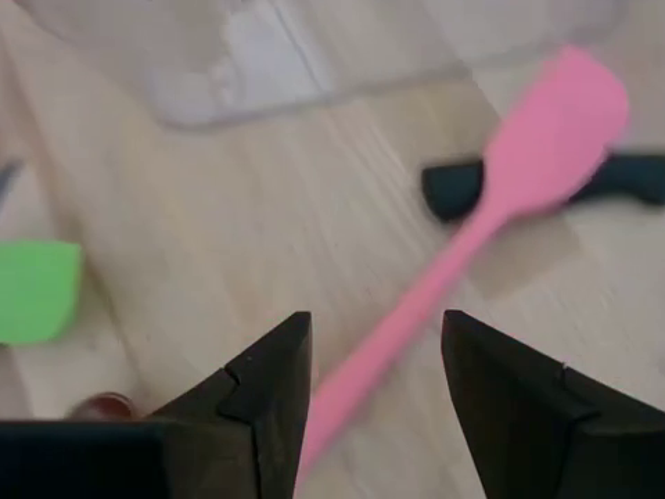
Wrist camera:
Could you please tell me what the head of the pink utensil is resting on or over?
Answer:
The head of the pink utensil lies across a black, handle-like object.
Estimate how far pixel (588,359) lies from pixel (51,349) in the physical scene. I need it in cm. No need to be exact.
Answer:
23
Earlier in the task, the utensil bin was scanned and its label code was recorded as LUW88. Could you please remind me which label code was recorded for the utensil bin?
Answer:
The label code recorded for the utensil bin was LUW88.
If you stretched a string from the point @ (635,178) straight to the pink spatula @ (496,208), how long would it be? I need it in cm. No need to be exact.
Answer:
6
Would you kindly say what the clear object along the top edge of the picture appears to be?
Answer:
A clear plastic-looking container
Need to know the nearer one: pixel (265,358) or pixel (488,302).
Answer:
pixel (265,358)
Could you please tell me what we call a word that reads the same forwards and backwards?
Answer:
A word that reads the same in both directions is called a palindrome.
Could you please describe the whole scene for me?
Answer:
A robot gripper's black jaws are over a light wood-look surface with a pink spatula lying between them. A dark handle-like object, a clear plastic-looking container and a bright green item are also around it. The picture is somewhat blurry.
